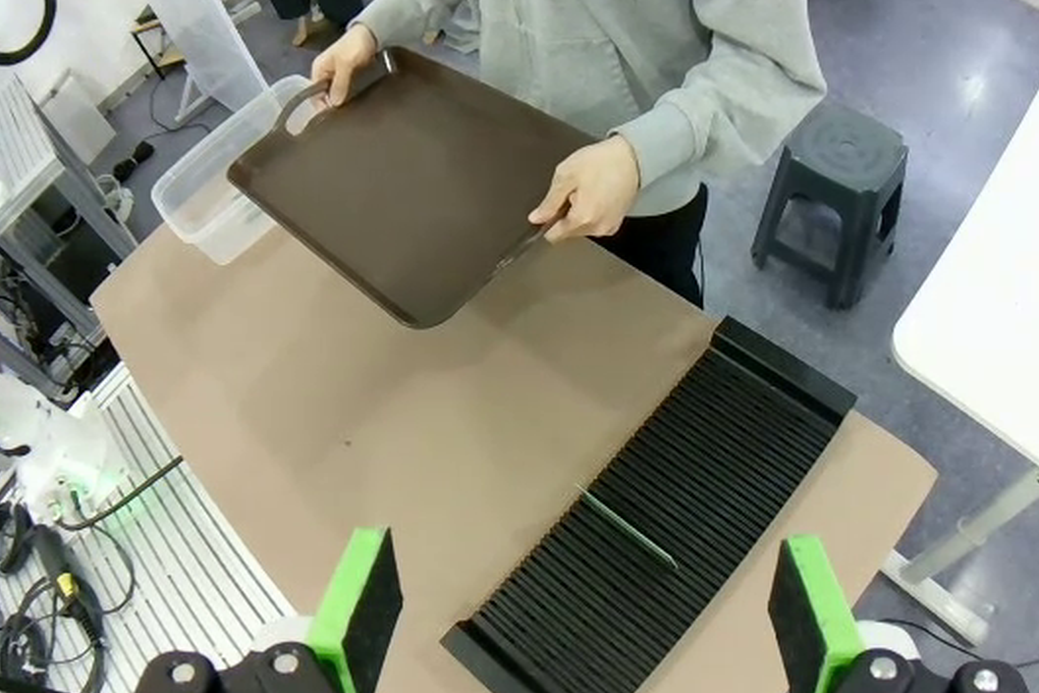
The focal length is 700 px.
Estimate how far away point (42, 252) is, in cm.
202.9
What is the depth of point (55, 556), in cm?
90.5
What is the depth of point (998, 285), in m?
0.808
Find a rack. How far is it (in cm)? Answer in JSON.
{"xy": [713, 454], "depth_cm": 73.9}
